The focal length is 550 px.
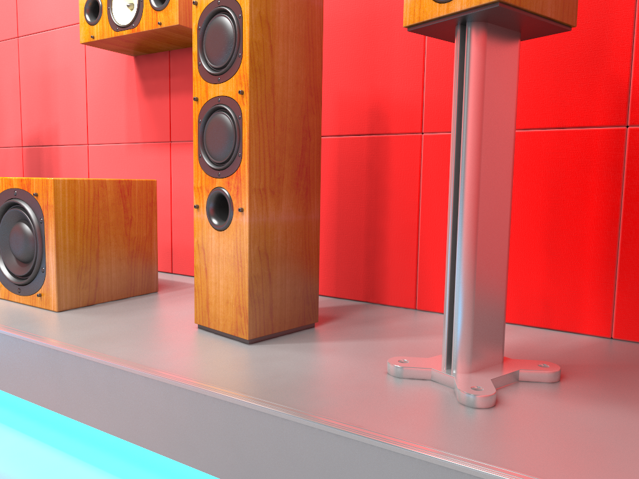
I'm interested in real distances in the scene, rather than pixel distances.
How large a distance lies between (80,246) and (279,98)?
2.40ft

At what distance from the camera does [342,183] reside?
5.53 feet

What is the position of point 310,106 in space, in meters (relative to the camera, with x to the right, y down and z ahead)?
(-0.02, -0.31, 1.30)

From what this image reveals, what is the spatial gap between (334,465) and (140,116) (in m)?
1.71

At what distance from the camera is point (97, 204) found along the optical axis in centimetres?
157

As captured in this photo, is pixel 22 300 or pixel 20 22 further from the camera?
pixel 20 22

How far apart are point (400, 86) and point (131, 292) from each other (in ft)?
3.30

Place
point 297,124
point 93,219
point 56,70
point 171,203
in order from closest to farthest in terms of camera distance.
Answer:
point 297,124
point 93,219
point 171,203
point 56,70

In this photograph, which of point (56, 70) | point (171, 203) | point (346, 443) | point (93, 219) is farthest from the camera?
point (56, 70)

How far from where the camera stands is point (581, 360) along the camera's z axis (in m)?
1.16

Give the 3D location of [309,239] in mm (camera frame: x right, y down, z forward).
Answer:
(-23, -1, 1339)

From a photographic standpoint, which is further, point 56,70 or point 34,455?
point 56,70

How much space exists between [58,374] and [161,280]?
805mm

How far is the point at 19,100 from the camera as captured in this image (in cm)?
259

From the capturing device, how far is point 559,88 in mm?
1340

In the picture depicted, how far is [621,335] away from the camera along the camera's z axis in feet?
4.30

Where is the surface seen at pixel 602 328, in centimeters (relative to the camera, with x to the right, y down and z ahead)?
(68, 21, 133)

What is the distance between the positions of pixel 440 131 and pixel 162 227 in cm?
115

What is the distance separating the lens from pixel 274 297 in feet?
4.16

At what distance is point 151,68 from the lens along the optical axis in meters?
2.09

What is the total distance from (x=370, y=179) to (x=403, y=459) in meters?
1.00

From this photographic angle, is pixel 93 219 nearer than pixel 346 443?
No

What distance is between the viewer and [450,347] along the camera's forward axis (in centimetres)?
102
